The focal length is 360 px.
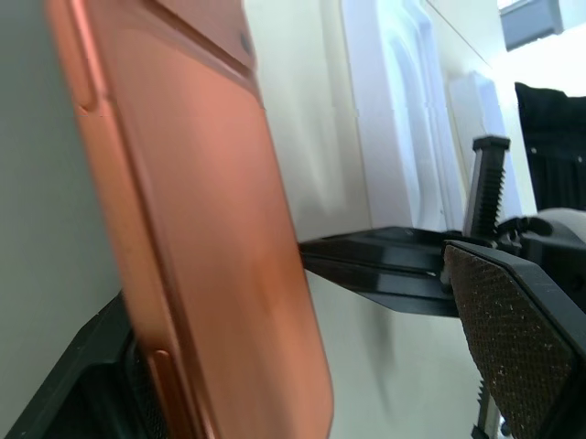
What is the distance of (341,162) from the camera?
179mm

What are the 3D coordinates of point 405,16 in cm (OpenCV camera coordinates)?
(7.8, -14.5, 25.0)

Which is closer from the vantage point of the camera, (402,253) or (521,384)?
(521,384)

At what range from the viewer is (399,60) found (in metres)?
0.236

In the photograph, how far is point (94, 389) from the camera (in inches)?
2.31

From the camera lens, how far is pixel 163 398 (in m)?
0.059

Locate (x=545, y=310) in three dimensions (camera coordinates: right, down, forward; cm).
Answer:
(4.4, 1.5, 6.2)

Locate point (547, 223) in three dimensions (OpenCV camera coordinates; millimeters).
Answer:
(116, 1, 162)

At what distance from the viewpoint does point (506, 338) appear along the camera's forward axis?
7.1 centimetres

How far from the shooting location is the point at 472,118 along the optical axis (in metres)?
0.346

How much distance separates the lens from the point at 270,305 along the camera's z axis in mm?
93

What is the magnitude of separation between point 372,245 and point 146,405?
0.286 ft

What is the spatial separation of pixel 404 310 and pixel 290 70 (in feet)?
0.361

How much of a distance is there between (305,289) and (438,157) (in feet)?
0.630

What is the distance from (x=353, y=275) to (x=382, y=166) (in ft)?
0.278

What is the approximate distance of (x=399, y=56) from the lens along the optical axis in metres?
0.236

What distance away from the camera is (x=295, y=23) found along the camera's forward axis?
0.536 ft

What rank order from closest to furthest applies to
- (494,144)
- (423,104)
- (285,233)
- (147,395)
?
(147,395), (285,233), (494,144), (423,104)

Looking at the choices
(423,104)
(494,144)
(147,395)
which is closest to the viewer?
(147,395)

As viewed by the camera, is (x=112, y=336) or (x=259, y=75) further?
(x=259, y=75)

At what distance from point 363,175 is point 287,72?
2.66 inches

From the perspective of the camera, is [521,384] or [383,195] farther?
[383,195]

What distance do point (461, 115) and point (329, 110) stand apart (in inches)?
8.50
